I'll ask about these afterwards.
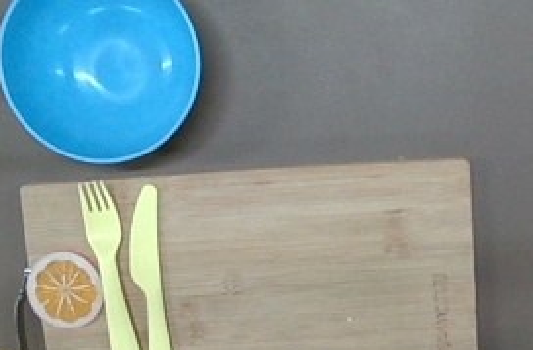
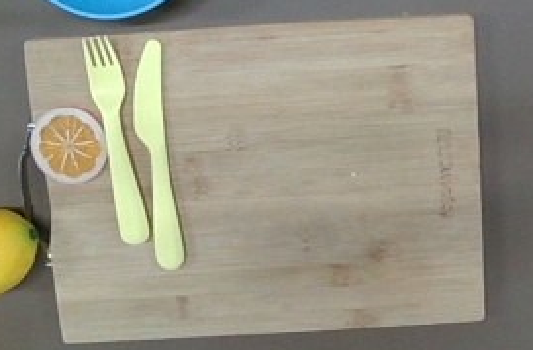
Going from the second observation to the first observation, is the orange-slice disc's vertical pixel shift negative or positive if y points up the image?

Negative.

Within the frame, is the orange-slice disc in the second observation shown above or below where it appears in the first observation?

Above.

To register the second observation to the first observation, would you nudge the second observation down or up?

Down.

